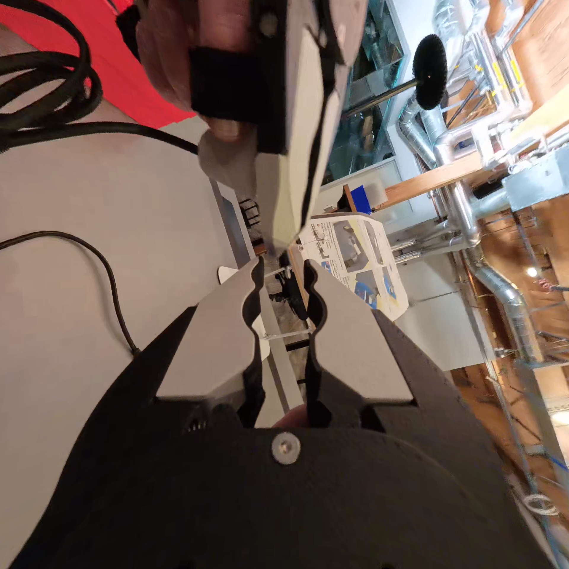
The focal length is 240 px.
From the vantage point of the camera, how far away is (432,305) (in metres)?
4.406

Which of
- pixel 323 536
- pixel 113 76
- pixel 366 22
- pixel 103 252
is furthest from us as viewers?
pixel 366 22

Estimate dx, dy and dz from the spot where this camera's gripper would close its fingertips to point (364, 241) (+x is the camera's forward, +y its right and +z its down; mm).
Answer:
(447, 200, -93)

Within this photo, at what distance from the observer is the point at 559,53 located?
2205 millimetres

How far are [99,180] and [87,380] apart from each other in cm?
22.8

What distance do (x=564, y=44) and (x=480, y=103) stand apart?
85.0cm

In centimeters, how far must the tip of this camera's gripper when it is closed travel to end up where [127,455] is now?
11.8

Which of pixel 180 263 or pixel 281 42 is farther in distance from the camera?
pixel 180 263

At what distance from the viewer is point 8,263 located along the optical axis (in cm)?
18.0

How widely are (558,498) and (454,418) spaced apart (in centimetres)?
615.1

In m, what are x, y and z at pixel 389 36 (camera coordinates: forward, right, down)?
(3.396, 1.499, -3.526)

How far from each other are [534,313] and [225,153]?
16.727ft

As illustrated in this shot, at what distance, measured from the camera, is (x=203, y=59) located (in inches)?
3.72

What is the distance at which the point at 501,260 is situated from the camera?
3571mm

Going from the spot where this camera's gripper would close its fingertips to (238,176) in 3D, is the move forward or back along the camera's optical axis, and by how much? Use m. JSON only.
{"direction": "back", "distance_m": 0.032}

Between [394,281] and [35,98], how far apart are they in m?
0.760

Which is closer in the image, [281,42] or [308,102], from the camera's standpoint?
[281,42]

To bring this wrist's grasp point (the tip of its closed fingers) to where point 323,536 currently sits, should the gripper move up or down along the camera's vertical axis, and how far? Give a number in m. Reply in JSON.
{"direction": "down", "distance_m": 0.056}

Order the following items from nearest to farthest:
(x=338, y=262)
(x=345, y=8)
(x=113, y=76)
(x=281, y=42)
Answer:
1. (x=281, y=42)
2. (x=345, y=8)
3. (x=113, y=76)
4. (x=338, y=262)

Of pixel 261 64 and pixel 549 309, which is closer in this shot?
pixel 261 64

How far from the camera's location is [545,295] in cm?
326.8

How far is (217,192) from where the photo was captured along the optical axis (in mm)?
651

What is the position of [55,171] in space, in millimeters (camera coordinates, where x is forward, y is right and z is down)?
(238, -228, -113)

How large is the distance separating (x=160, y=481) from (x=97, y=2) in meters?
0.392

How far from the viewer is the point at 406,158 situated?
3.808 metres

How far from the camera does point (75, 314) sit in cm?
21.2

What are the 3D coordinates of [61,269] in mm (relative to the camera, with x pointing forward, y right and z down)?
(214, -200, -13)
